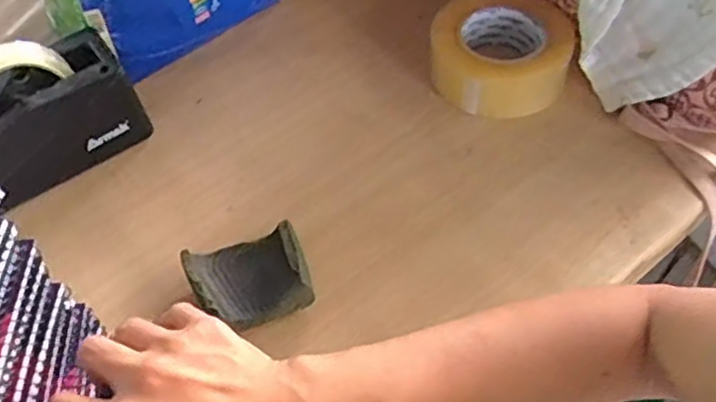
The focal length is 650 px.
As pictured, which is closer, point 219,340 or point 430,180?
point 219,340

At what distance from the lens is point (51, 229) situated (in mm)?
576

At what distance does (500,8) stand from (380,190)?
0.745 feet

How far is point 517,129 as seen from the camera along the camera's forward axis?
0.627 meters

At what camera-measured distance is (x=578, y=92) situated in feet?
2.096

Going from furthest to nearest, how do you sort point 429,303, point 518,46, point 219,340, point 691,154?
1. point 518,46
2. point 691,154
3. point 429,303
4. point 219,340

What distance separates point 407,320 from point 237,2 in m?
0.385

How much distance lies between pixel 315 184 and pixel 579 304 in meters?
0.294

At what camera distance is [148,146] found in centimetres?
63.1

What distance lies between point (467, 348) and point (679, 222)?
0.322 metres

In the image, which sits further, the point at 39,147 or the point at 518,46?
the point at 518,46

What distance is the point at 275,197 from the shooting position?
596 millimetres

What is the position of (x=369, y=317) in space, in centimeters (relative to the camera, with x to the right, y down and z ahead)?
(0.9, 9.4, 52.6)

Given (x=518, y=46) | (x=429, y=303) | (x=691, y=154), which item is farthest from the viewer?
(x=518, y=46)

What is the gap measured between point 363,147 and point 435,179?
7.8 centimetres

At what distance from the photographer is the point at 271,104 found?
0.675m

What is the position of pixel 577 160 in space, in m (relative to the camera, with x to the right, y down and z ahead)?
(0.205, -0.038, 0.606)

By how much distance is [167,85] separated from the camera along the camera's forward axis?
68.4 centimetres

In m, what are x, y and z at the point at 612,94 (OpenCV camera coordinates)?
(0.251, -0.105, 0.641)

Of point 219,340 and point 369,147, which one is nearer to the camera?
point 219,340

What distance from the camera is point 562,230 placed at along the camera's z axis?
568mm

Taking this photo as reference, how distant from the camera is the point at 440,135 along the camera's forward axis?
2.053ft

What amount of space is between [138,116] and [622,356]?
1.536 ft
